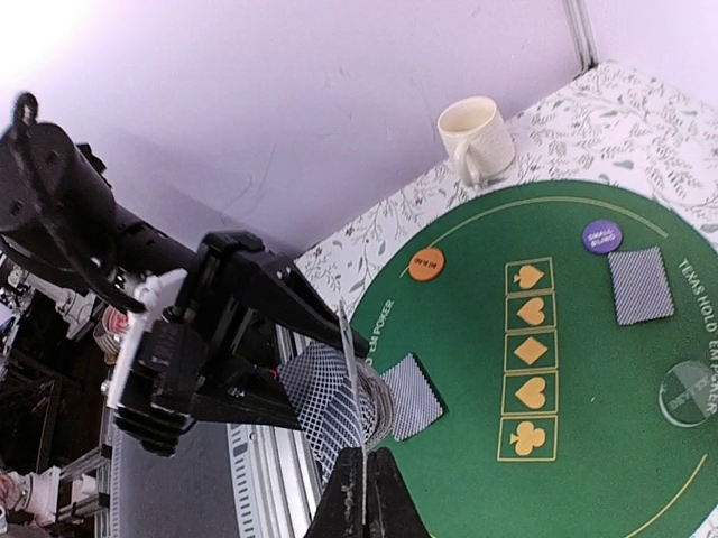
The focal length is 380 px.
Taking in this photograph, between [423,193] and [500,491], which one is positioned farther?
[423,193]

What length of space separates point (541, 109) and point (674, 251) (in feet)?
1.129

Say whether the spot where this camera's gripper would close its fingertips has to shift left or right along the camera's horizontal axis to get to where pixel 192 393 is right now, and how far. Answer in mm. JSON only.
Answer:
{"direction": "left", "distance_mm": 57}

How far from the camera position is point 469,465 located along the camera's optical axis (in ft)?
1.062

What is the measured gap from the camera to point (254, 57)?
1.577ft

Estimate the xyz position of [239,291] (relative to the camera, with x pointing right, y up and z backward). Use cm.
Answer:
(-5.8, -1.2, -17.8)

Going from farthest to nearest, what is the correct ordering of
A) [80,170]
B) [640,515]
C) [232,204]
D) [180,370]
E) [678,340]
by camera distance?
[232,204] > [678,340] > [640,515] > [80,170] > [180,370]

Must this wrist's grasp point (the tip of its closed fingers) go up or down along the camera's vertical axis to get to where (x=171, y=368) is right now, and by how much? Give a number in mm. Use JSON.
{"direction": "up", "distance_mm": 19}

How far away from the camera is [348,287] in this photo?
1.804ft

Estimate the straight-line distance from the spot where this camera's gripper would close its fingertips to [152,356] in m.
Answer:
0.077

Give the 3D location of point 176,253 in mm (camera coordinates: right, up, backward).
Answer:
(-104, 7, -199)

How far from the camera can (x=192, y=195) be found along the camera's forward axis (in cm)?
59.8

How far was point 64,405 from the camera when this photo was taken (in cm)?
250.3

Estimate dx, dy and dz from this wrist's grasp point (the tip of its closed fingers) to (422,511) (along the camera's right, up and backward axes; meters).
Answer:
(0.058, -0.186, -0.224)

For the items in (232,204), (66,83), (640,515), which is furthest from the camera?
(232,204)

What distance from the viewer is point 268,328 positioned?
0.570m

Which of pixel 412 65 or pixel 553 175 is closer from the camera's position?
pixel 553 175

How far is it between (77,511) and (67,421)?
9.318 ft

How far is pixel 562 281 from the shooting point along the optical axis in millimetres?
380

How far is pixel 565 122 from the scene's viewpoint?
0.508 metres

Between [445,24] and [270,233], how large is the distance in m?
0.475

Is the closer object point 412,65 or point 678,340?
point 678,340

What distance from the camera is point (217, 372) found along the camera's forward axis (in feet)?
0.696

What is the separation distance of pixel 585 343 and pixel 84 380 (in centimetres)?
383.1

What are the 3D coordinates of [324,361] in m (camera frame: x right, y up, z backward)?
(-0.020, -0.053, -0.208)

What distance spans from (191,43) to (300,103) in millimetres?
193

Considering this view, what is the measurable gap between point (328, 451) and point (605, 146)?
52.0 cm
